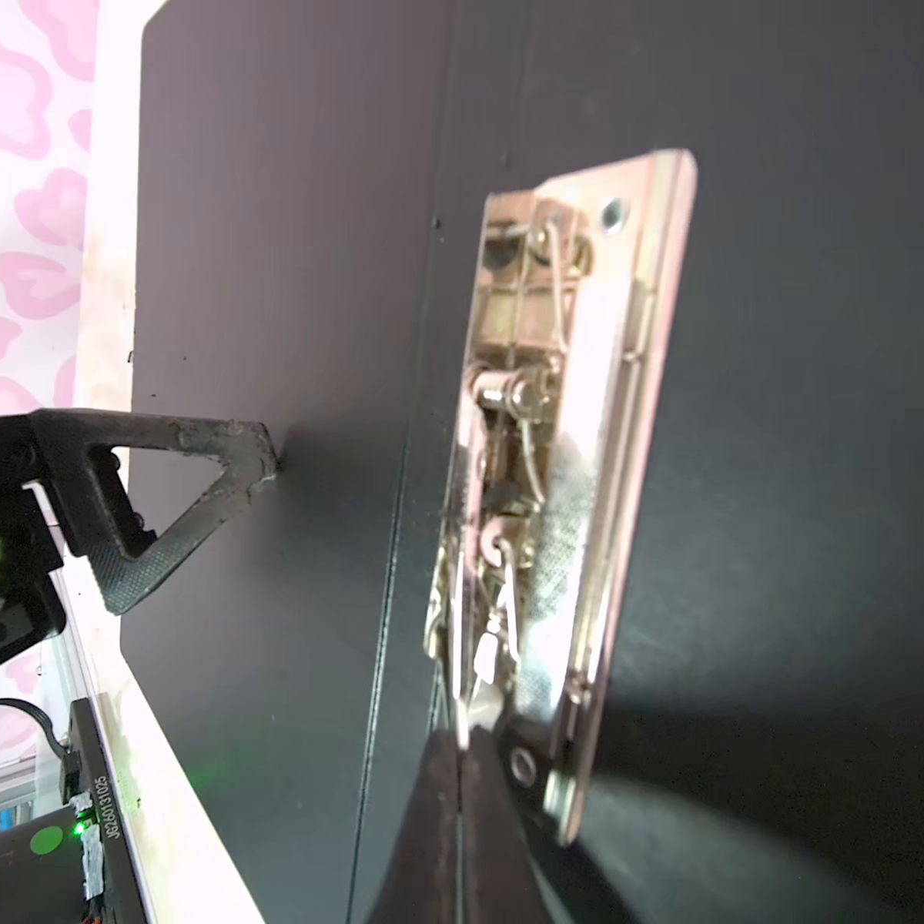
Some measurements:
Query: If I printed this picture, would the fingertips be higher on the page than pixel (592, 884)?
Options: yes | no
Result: yes
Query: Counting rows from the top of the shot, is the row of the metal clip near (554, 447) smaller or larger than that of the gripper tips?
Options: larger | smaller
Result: smaller
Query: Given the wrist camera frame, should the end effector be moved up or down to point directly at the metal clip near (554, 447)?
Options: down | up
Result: up
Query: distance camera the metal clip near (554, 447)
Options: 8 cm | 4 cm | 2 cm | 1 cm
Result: 8 cm
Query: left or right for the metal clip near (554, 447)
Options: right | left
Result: right
